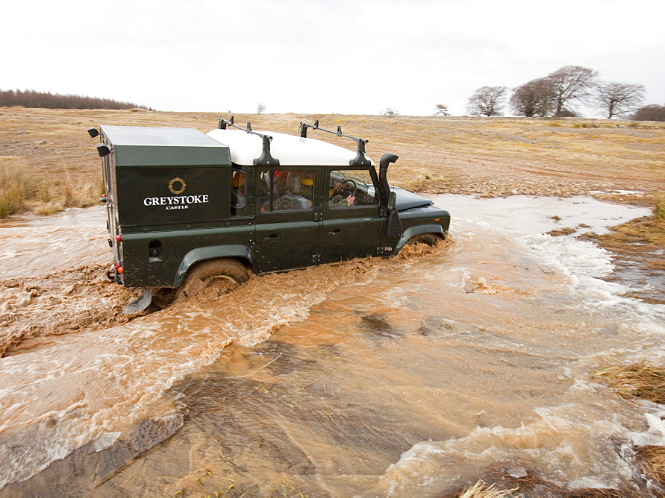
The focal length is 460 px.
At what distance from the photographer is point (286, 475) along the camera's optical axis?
294 centimetres

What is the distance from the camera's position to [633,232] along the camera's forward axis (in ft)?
32.0

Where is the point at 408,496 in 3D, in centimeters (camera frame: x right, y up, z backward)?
(47, -153, -285)

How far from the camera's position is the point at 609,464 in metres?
3.19

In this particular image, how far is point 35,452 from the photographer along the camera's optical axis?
3047 mm

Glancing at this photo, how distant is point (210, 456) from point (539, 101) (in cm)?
6180

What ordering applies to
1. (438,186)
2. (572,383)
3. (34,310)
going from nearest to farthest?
(572,383) → (34,310) → (438,186)

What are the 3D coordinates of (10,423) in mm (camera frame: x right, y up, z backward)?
(-2339, -1269, -3319)

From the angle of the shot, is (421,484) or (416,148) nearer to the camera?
(421,484)

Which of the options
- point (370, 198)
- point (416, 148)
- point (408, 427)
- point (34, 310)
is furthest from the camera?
point (416, 148)

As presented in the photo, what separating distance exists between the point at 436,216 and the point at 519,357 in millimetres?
2905

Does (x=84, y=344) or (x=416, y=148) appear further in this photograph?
(x=416, y=148)

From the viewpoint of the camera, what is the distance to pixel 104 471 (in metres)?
2.89

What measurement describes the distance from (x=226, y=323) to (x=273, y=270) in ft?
3.11

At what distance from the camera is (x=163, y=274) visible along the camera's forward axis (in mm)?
4852

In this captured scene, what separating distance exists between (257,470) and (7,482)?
150cm

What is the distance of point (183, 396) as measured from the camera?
12.2ft

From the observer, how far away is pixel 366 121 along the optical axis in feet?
133

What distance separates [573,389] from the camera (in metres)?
4.07

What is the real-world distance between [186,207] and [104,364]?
67.1 inches

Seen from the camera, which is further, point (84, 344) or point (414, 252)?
point (414, 252)

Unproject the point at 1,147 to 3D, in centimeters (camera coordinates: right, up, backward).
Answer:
(-1248, 384, -1723)

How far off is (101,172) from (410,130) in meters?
26.1
